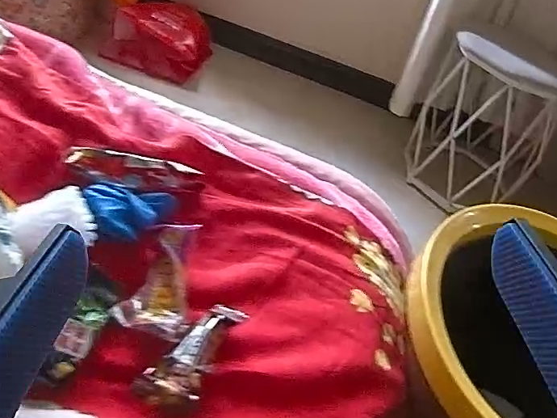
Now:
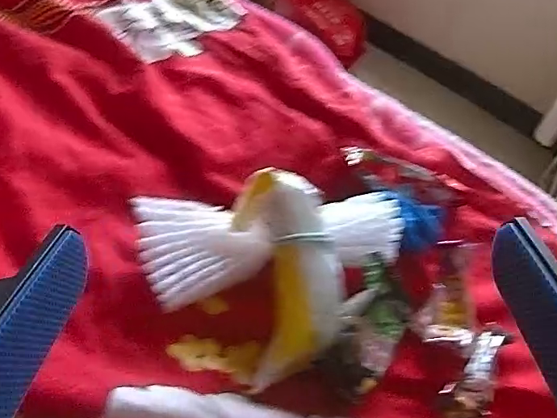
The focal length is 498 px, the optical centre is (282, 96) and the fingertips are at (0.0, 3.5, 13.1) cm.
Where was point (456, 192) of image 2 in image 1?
[188, 176]
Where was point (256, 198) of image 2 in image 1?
out of view
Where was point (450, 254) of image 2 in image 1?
[158, 238]
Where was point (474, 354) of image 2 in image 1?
[184, 338]
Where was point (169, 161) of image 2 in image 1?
out of view
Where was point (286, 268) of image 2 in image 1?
out of view
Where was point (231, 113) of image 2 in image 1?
out of view
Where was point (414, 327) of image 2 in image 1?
[116, 312]
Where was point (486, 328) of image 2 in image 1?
[211, 311]
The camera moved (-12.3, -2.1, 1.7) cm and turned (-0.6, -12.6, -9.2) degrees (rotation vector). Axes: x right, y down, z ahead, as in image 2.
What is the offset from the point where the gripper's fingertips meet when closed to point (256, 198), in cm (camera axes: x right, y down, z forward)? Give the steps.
Match in image 1: out of view, so can't triangulate
Depth by eye ≈ 24.2 cm
Right of the camera = (x - centre x) · depth / focal length = (256 - 282) · 24.2 / 498 = -1.3 cm
Down from the camera = (y - centre y) · depth / focal length = (198 - 96) · 24.2 / 498 = 5.0 cm
Offset = (right, down, depth) - fingertips = (-1.3, 5.0, 24.2) - (0.0, 3.5, 13.1) = (-1.3, 1.5, 11.1) cm
Is that point where the fingertips would close? no
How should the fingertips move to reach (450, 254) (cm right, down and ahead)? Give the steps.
Match in image 1: (158, 238)
Lens distortion: too large to triangulate
Depth by eye ≈ 27.7 cm
Right of the camera ≈ 10.1 cm
Down from the camera ≈ 9.5 cm
Offset = (right, down, depth) - fingertips = (10.1, 9.5, 27.7) - (0.0, 3.5, 13.1) = (10.1, 6.0, 14.6) cm
Is that point where the fingertips would close? no
